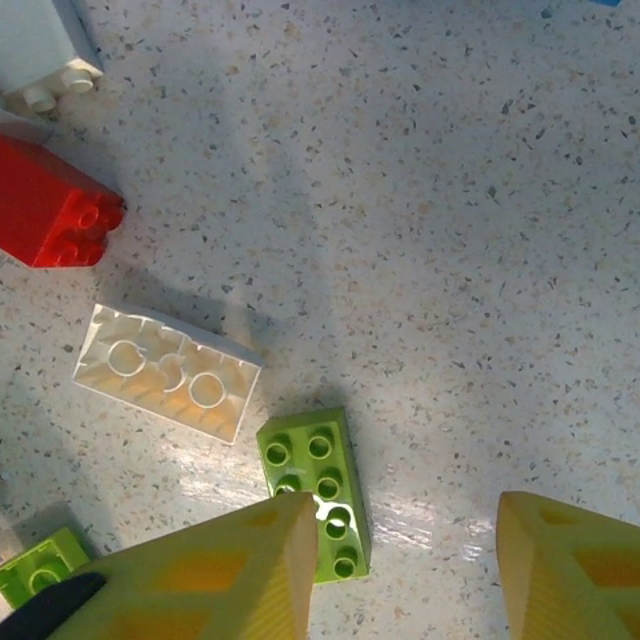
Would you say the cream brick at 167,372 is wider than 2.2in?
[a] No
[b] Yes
a
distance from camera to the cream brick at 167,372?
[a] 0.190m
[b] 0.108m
a
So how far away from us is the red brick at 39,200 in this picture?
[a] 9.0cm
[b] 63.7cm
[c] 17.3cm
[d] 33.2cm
c
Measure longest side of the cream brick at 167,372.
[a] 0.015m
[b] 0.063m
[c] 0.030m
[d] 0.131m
b
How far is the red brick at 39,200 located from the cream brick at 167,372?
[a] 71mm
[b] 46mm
a
